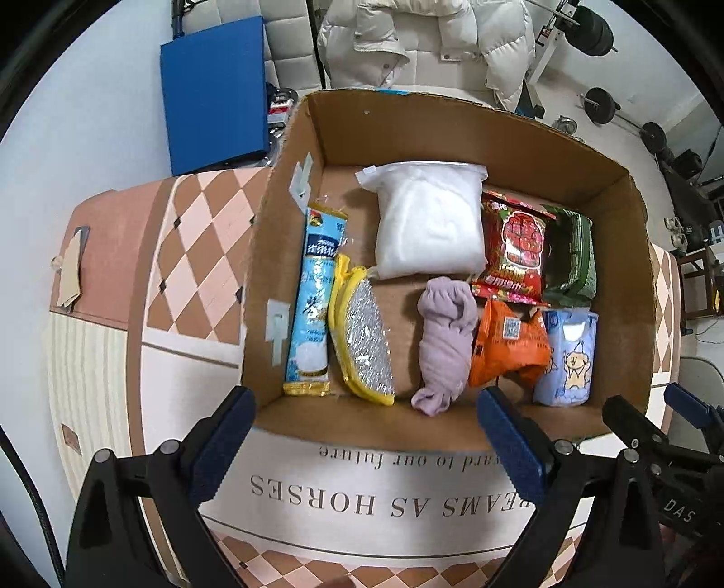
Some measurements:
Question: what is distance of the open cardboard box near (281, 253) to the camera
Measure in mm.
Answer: 194 millimetres

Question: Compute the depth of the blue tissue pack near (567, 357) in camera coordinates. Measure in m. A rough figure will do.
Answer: 0.21 metres

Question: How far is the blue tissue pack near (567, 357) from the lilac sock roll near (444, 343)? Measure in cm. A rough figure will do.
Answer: 14 centimetres

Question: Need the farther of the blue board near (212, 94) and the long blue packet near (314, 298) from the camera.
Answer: the blue board

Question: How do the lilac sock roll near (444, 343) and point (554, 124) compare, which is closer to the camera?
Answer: the lilac sock roll near (444, 343)

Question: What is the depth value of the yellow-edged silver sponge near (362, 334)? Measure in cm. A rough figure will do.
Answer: 21 centimetres

